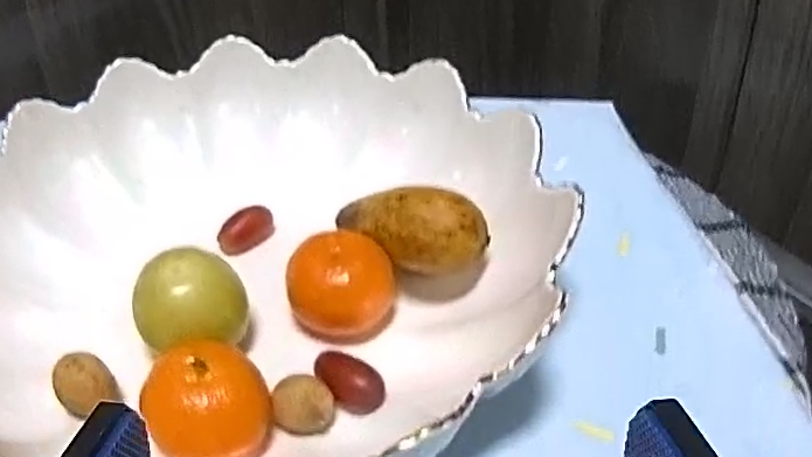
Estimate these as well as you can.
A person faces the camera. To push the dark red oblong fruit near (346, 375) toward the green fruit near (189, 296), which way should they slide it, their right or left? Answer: right
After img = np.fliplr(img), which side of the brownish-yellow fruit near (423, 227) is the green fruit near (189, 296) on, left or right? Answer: right
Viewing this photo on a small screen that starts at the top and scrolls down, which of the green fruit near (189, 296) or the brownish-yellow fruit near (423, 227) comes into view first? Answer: the brownish-yellow fruit
